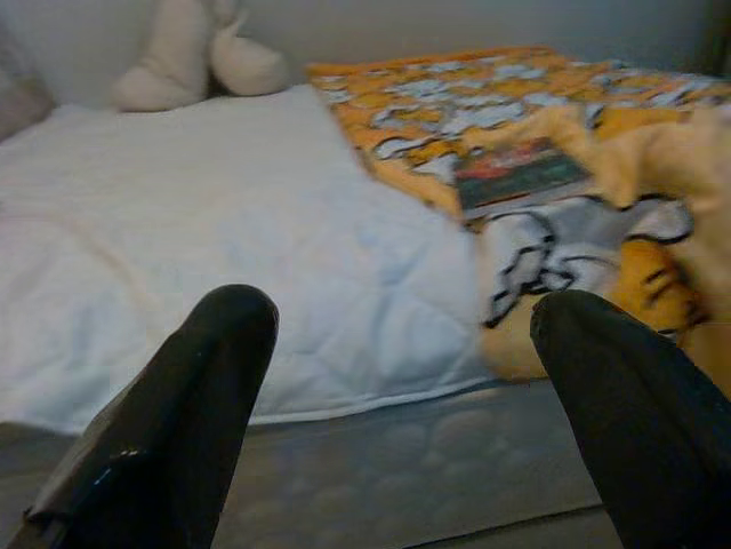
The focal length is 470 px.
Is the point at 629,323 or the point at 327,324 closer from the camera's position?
the point at 629,323

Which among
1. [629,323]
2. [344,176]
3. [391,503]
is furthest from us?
[344,176]

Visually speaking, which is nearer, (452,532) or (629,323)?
(629,323)

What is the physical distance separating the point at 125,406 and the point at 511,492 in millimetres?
543

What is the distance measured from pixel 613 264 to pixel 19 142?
4.033 ft

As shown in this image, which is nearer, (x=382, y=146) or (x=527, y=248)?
(x=527, y=248)

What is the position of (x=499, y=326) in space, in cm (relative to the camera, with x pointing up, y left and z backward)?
(-4.5, -11.7, -42.1)

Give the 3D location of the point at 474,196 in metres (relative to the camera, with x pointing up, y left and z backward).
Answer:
(0.091, -0.119, -0.531)

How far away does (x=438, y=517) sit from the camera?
0.524 m

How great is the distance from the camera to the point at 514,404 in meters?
0.455

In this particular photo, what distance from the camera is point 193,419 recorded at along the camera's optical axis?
0.212 feet

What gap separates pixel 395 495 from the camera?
1.616ft

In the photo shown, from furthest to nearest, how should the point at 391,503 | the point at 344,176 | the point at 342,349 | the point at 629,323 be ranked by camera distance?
the point at 344,176, the point at 391,503, the point at 342,349, the point at 629,323

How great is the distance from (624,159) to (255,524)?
1.697 ft

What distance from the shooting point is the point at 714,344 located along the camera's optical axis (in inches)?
16.10

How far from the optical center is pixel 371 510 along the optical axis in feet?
1.639

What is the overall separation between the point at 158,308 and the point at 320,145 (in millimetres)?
483

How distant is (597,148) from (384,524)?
47.3 cm

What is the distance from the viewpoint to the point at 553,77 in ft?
3.660

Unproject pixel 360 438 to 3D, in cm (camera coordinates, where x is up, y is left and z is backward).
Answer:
(-15.3, 0.9, -44.3)

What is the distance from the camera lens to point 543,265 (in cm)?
43.7

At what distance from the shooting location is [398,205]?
1.941 ft

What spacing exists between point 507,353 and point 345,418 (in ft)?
0.516
